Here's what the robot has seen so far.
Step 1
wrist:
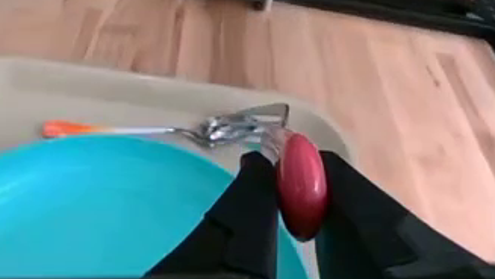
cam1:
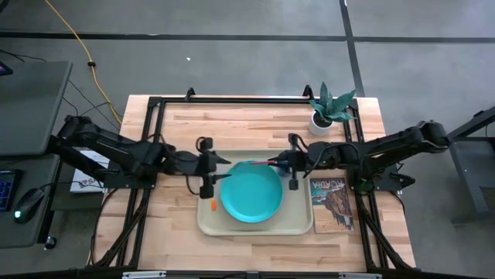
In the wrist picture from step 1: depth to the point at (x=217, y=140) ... 41 centimeters
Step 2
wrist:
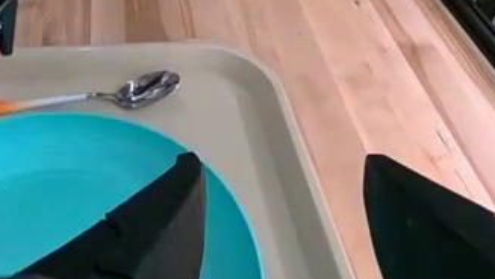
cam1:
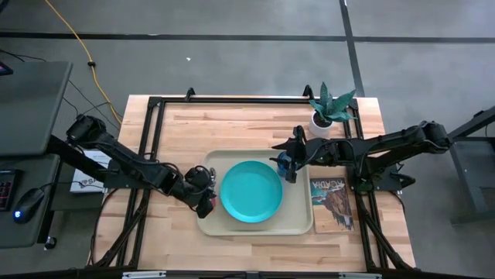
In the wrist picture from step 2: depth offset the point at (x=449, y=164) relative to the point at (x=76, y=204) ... 8 centimeters
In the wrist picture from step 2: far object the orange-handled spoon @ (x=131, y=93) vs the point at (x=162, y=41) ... The point at (x=162, y=41)
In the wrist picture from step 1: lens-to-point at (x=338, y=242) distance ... 7 centimeters
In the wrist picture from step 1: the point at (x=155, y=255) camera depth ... 33 centimeters
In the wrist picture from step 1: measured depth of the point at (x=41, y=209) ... 33 centimeters
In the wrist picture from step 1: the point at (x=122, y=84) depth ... 43 centimeters
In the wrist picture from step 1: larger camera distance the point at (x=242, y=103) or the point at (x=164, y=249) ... The point at (x=242, y=103)
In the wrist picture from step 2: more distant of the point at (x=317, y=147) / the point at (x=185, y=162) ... The point at (x=317, y=147)
